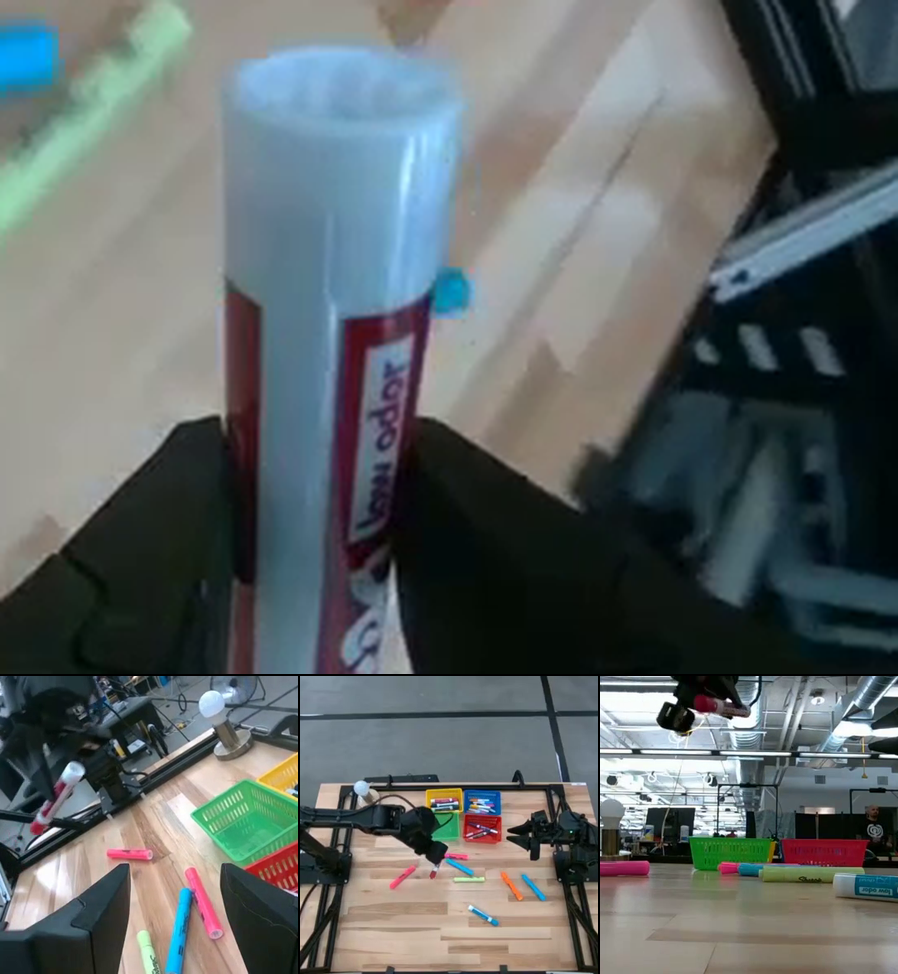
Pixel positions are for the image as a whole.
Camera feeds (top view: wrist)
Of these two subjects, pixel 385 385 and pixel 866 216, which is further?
pixel 866 216

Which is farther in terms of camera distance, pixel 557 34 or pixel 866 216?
pixel 866 216

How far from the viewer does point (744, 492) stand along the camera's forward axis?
7.688 feet

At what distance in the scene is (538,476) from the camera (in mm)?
510

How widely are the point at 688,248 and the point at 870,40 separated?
0.717ft

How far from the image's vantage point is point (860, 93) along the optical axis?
637mm

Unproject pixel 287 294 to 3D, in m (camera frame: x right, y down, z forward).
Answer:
(-0.013, -0.003, 0.083)

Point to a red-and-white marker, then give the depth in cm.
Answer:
[310, 428], 9.0 cm

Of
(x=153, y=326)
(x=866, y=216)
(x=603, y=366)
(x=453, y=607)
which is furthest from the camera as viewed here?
(x=866, y=216)

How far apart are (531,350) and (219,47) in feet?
0.700

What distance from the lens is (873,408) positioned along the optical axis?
2.612 ft

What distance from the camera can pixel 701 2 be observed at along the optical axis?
59.0 cm

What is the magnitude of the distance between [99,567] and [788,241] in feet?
1.930

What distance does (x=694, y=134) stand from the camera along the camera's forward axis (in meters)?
0.593

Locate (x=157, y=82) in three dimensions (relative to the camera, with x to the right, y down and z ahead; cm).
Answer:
(-9.6, -8.5, 33.7)

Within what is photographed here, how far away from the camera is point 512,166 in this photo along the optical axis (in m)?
0.480

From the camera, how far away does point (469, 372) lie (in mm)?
468
